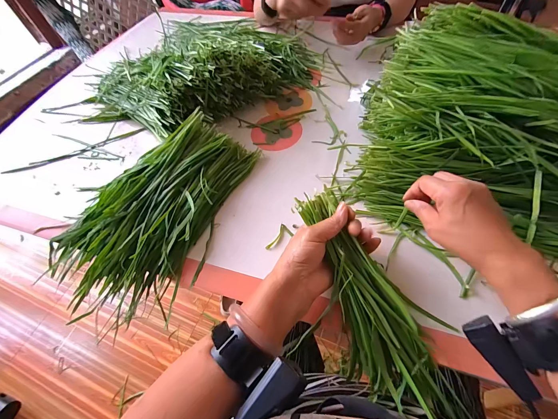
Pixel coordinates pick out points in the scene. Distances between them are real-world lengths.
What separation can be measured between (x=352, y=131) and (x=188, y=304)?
91.5 centimetres

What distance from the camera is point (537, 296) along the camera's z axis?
0.759 ft

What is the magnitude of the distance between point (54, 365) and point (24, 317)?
11.03 inches

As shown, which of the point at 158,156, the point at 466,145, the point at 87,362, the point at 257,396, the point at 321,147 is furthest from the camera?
the point at 87,362

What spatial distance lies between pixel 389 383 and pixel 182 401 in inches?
8.07

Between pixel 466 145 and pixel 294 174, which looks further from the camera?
pixel 294 174

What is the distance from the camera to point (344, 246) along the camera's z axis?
323 millimetres

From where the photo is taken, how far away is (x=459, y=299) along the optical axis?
32.8 centimetres

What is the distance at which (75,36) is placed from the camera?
1.055 m

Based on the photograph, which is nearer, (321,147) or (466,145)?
(466,145)

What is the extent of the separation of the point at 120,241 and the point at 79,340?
3.086ft

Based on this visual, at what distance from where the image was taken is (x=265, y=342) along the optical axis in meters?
0.272

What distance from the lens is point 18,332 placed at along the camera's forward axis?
3.507ft

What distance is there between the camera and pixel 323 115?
0.525 metres

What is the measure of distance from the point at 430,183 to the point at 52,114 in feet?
2.640

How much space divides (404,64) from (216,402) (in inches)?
22.20

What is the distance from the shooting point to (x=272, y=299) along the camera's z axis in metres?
0.285

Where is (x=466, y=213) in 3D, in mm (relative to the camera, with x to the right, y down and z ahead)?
(190, 4, 274)

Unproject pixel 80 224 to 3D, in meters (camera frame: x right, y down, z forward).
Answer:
(-0.297, 0.022, 0.404)

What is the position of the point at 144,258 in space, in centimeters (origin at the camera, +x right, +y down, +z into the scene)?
(-18.5, 6.7, 37.2)

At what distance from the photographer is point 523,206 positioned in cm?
36.1

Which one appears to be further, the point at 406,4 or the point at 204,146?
the point at 406,4

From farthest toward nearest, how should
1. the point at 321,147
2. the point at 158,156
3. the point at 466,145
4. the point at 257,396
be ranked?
the point at 321,147 > the point at 158,156 > the point at 466,145 > the point at 257,396
